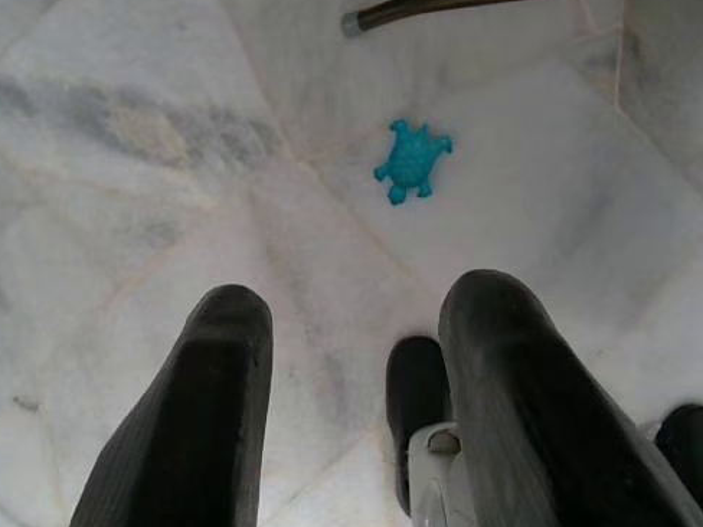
1. Distance of the spot at pixel (412, 254) relative to the spot at pixel (666, 242)? Give it in inches. Just the number.
10.8
2. Between the spot at pixel (77, 91) and the spot at pixel (196, 228), how far is it? Give it in inches. Just the number.
8.8
3. what depth is the spot at pixel (90, 199) at
Give it in inches. Just the number.
26.5
